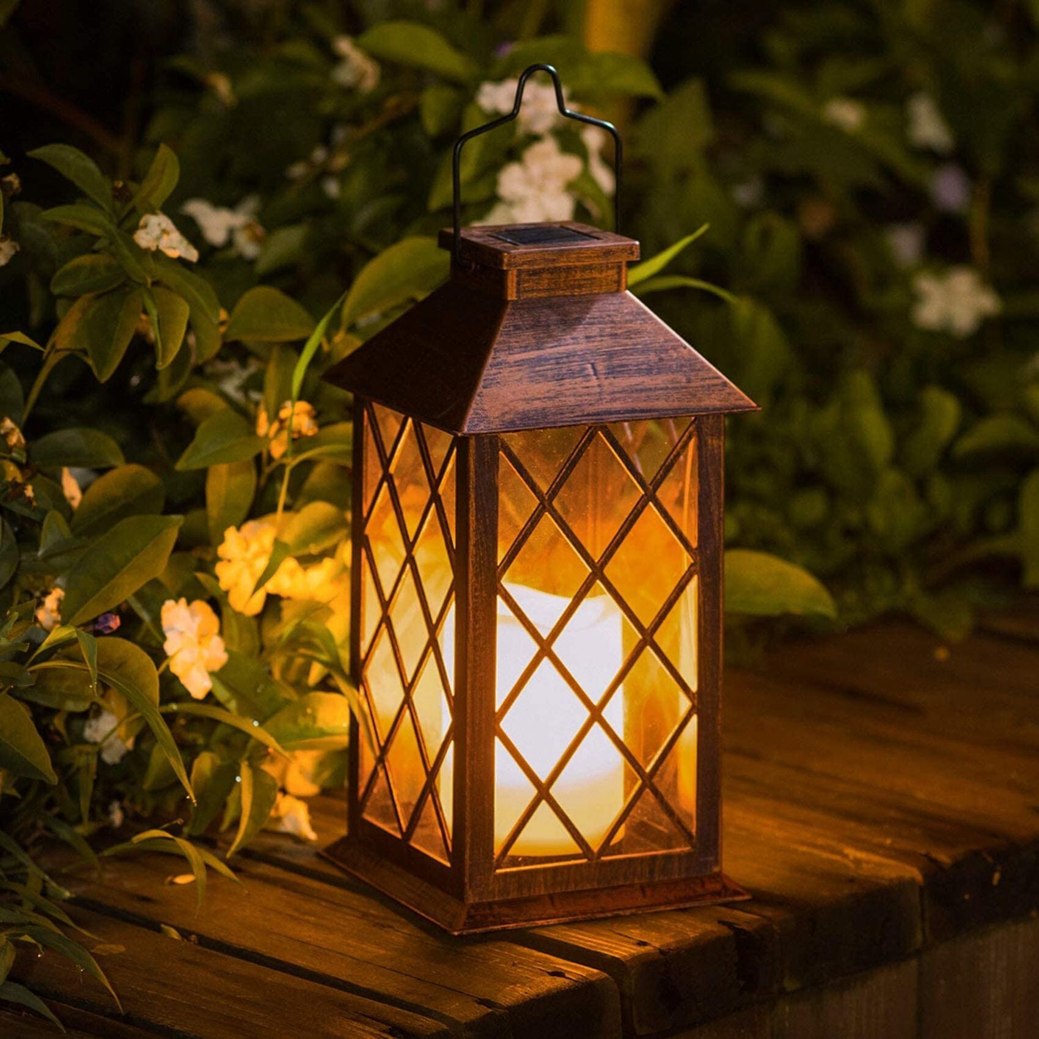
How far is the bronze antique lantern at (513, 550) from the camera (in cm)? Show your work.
Edge pixels: (540, 65), (540, 922)
Physical size ≈ 32.4 cm
Size in pixels = 922 − 65 = 857 px
Focal length ≈ 4940 px
Distance = focal length × physical size / size in pixels = 4940 × 32.4 / 857 = 186.8 cm
